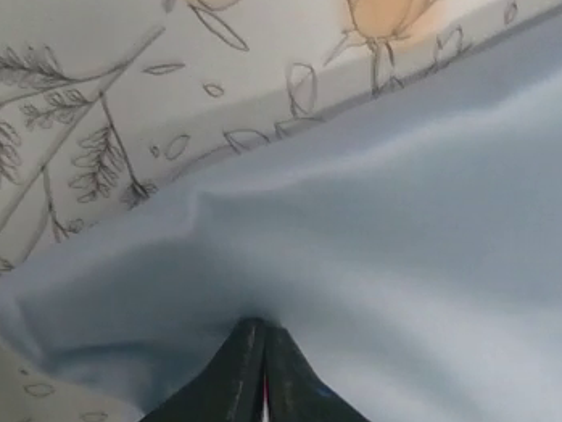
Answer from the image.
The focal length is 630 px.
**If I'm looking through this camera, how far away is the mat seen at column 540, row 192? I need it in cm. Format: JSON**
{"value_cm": 14.1}

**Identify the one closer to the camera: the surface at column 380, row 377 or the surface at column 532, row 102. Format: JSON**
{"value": "surface at column 532, row 102"}

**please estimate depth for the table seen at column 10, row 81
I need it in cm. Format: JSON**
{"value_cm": 12.7}

